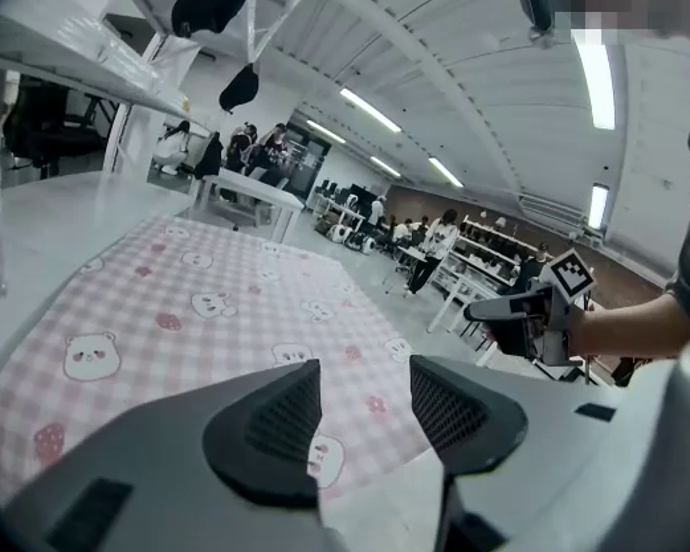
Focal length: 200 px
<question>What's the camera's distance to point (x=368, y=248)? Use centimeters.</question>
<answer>402.8 centimeters</answer>
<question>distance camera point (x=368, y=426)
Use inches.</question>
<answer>10.2 inches</answer>
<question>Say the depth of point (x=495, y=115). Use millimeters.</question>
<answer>1621 millimeters</answer>
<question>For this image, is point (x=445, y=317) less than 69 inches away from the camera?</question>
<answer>No</answer>
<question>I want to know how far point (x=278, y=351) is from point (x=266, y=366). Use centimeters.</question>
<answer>3.9 centimeters</answer>
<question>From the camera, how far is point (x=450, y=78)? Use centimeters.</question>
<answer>142.2 centimeters</answer>
